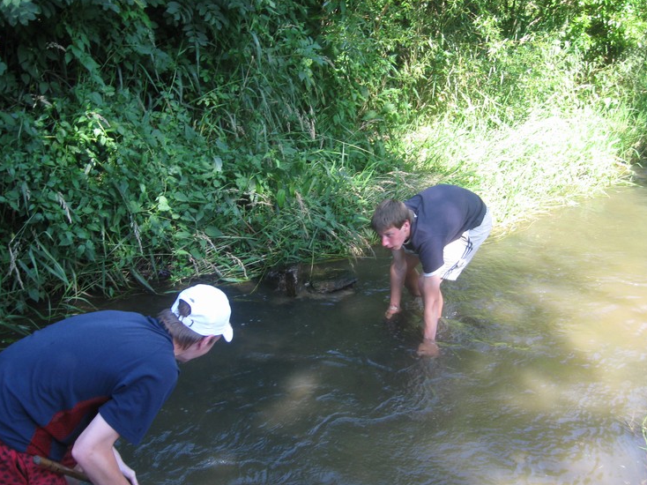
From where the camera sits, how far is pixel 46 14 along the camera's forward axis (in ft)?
14.2

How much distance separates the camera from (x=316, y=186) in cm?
587

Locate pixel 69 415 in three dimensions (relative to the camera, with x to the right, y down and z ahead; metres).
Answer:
(-0.85, 0.58, 2.00)

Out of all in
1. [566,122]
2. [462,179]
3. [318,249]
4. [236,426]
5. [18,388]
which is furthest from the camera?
[566,122]

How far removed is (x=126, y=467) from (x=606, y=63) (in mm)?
10795

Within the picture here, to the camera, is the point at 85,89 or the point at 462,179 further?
the point at 462,179

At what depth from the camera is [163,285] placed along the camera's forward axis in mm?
5016

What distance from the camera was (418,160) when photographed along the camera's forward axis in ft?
23.9

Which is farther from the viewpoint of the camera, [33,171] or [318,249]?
[318,249]

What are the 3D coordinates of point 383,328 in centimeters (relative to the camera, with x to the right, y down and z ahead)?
(45, 64, 446)

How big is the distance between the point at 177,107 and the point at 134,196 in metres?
1.14

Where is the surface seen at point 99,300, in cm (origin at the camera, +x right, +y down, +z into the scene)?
(-180, 46, 478)

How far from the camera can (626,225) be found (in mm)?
6668

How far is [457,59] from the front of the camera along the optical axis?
8.60m

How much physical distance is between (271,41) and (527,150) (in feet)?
11.7

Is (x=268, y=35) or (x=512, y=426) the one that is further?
(x=268, y=35)

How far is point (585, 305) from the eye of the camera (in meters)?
4.77

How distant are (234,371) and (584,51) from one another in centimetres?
862

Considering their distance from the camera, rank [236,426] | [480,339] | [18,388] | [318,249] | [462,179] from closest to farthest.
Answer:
[18,388]
[236,426]
[480,339]
[318,249]
[462,179]

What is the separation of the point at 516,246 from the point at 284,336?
9.53ft

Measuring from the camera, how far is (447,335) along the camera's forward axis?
4358 millimetres

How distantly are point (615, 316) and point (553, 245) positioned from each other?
160 centimetres

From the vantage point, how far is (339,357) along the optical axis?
13.3 ft
